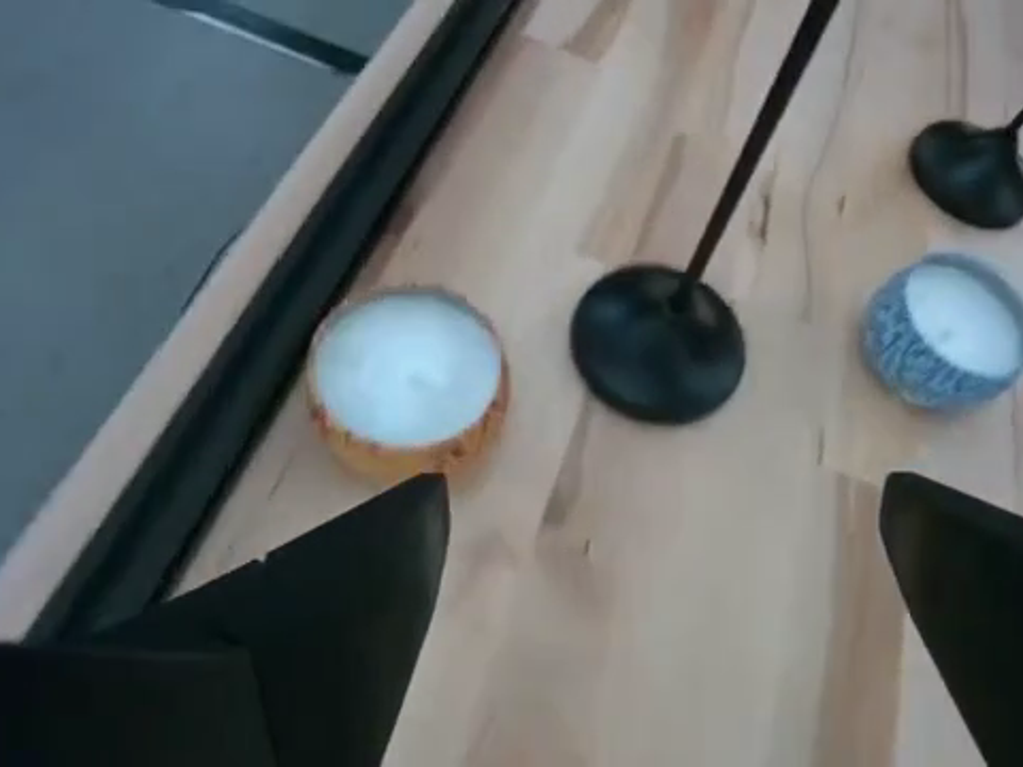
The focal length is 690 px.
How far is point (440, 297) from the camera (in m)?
0.239
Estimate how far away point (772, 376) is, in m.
0.301
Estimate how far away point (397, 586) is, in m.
0.086
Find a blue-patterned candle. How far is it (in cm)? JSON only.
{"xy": [947, 320], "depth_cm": 28.4}
